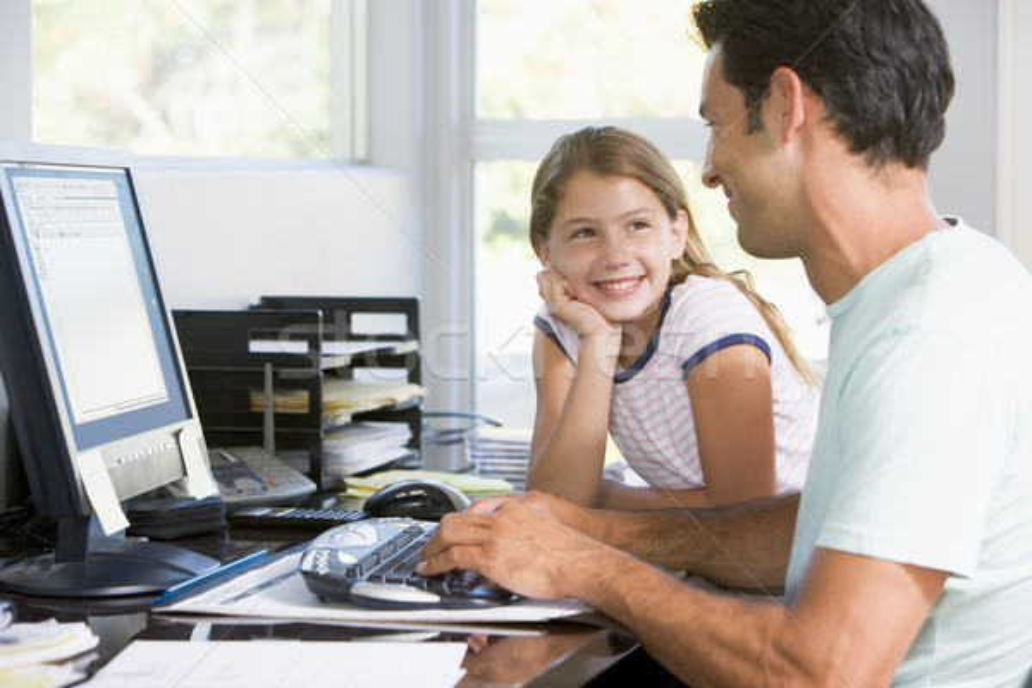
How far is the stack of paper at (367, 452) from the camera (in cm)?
217.0
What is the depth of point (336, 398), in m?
2.150
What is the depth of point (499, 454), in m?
2.615
